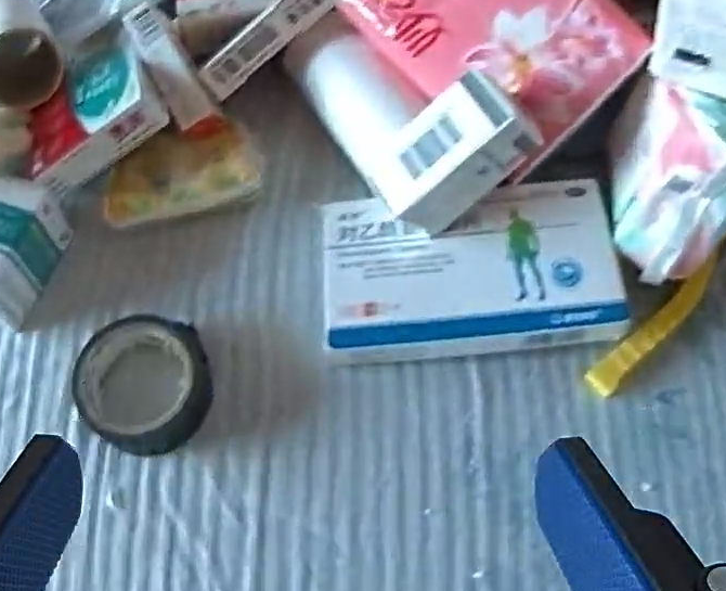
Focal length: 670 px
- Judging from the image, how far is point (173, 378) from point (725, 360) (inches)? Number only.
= 9.4
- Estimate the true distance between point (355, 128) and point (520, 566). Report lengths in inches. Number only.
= 7.5
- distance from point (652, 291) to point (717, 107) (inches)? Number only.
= 3.5
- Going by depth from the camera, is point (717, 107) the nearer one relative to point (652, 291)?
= yes
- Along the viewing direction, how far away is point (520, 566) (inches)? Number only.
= 9.0
